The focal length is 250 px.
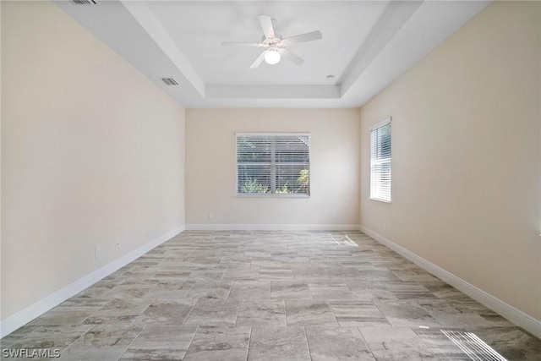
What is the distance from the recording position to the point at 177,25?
9.68 feet

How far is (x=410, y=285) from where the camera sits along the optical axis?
2.71 m

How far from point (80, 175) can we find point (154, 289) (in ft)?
4.61

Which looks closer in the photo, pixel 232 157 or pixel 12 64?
pixel 12 64

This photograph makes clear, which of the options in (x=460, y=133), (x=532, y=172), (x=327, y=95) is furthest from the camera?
(x=327, y=95)

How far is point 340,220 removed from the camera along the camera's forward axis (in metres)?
5.65

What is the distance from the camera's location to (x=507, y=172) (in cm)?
205

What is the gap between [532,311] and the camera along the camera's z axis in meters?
1.84

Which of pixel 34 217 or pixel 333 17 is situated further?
pixel 333 17

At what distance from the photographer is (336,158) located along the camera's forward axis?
5645 millimetres

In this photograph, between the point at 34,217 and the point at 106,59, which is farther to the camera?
the point at 106,59

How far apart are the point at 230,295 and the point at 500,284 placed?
7.86ft

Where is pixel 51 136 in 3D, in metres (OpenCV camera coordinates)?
(-1.95, -0.39, 2.21)

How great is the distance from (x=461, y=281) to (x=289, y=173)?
12.3 ft

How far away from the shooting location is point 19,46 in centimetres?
193

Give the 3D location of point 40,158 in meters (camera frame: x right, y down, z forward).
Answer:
(-1.95, -0.19, 2.10)

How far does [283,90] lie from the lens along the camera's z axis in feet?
16.1

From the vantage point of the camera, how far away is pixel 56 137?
225cm

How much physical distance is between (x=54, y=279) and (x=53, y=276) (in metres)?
0.03

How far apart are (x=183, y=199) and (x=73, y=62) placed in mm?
3538

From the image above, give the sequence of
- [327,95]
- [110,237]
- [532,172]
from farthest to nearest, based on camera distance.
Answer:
[327,95] → [110,237] → [532,172]

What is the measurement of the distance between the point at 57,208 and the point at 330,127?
494cm

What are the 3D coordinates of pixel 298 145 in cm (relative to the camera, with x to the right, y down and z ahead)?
(65, -80, 572)
